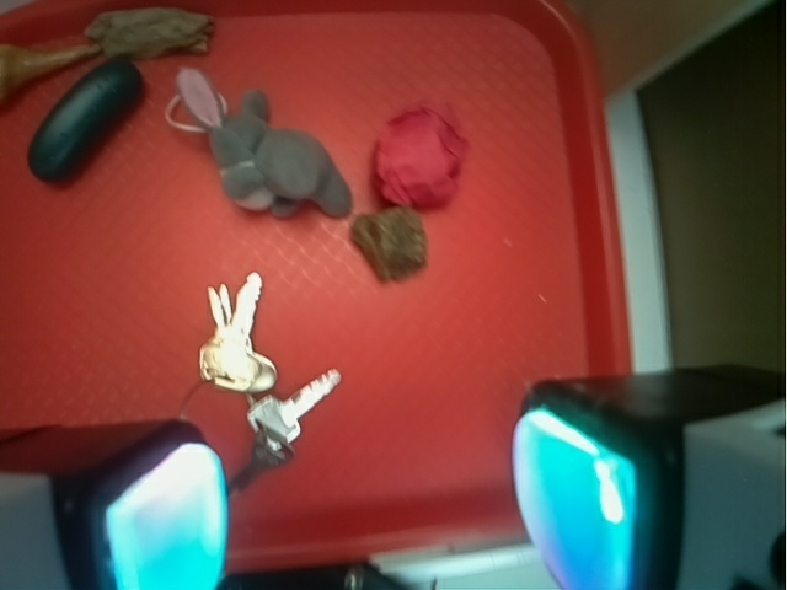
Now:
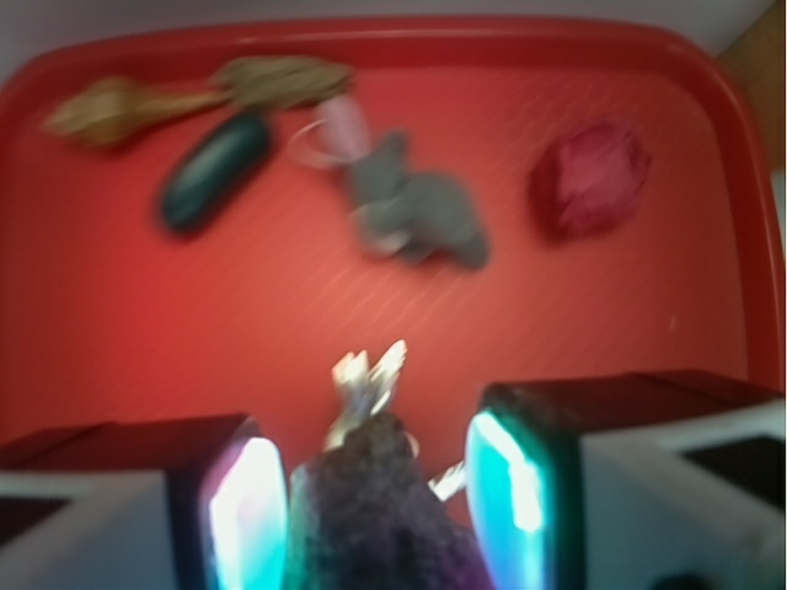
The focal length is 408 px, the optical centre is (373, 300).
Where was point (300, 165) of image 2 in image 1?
[166, 109]
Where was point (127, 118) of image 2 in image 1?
[6, 77]
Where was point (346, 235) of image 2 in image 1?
[211, 172]
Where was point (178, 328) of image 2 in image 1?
[64, 265]
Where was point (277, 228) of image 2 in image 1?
[147, 168]
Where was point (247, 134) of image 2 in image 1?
[112, 82]
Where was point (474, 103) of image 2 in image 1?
[326, 47]
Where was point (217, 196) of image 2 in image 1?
[88, 141]
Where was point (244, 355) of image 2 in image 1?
[125, 286]
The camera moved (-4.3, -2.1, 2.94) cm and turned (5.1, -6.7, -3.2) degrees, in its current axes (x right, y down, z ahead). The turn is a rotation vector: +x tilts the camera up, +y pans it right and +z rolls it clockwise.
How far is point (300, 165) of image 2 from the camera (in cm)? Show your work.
In image 1: (166, 109)
Lens distortion: too large to triangulate
Estimated depth ≈ 19.6 cm
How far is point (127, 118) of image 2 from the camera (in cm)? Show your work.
In image 1: (6, 77)
Lens distortion: too large to triangulate
Estimated depth ≈ 18.1 cm
